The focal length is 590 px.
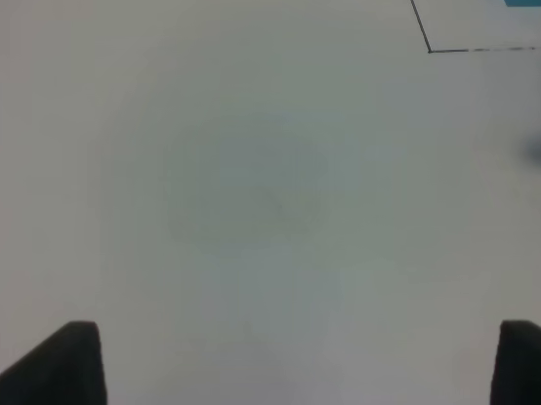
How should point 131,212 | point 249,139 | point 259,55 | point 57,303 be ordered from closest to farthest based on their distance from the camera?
1. point 57,303
2. point 131,212
3. point 249,139
4. point 259,55

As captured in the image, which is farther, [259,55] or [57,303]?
[259,55]

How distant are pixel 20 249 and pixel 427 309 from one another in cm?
26.2

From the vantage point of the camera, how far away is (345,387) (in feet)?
1.119

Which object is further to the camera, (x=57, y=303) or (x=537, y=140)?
(x=537, y=140)

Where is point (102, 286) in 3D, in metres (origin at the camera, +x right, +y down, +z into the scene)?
(-0.105, 0.052, 0.376)

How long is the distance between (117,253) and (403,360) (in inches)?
7.52

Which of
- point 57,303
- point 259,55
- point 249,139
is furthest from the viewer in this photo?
point 259,55

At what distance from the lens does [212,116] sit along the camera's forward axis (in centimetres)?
45.9

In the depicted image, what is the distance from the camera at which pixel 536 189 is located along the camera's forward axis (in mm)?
421

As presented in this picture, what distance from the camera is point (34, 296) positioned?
1.218 feet

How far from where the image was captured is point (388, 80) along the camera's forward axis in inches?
19.03

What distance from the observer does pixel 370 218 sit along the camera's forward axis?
0.407m

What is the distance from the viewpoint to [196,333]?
1.177 feet

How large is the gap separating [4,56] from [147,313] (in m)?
0.271

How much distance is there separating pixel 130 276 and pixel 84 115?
5.84 inches

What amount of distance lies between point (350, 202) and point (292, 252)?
0.058m

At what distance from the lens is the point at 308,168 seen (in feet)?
1.415

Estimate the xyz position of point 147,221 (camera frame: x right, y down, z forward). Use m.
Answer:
(-0.083, 0.013, 0.404)

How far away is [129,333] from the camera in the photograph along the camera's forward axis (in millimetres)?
358

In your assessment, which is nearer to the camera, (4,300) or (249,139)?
(4,300)

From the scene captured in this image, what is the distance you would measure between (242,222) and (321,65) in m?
0.167

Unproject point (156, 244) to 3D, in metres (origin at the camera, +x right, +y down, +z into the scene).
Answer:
(-0.075, 0.028, 0.394)
